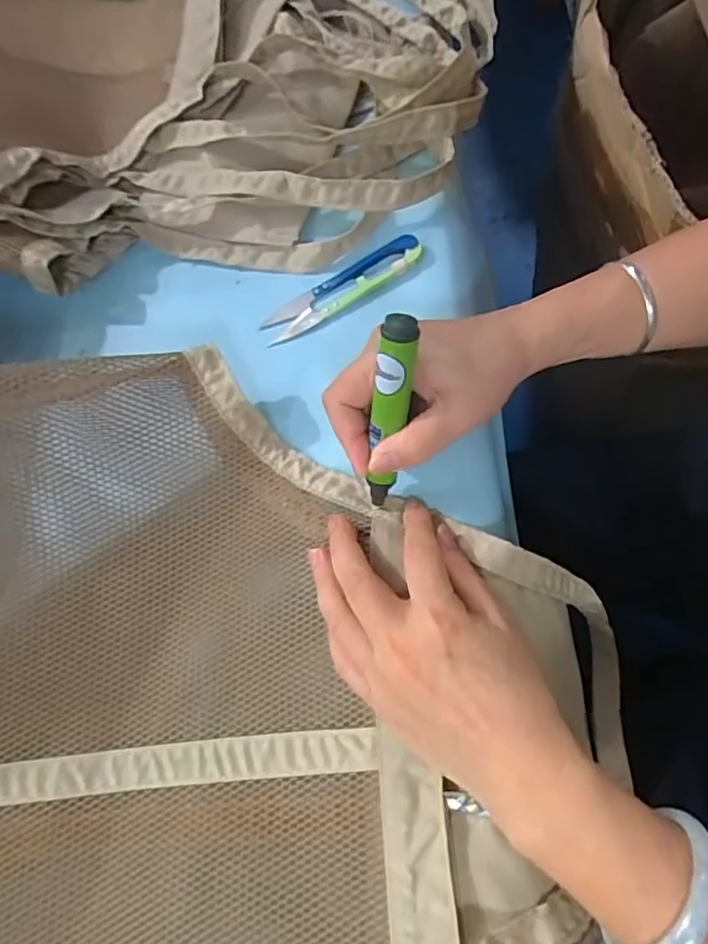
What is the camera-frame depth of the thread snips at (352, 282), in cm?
39.1
